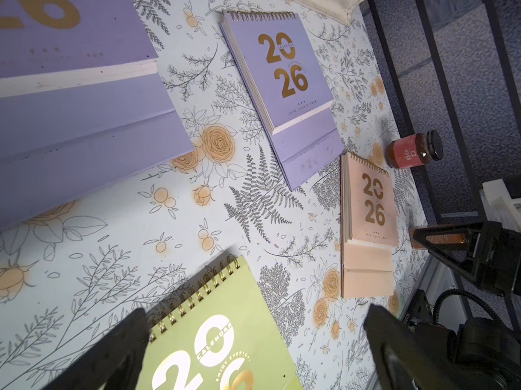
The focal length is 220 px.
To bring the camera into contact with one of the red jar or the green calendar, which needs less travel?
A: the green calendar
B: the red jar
A

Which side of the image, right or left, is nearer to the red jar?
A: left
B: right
B

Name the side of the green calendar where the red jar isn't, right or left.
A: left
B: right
A

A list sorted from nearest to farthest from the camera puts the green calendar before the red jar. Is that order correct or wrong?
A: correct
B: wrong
A

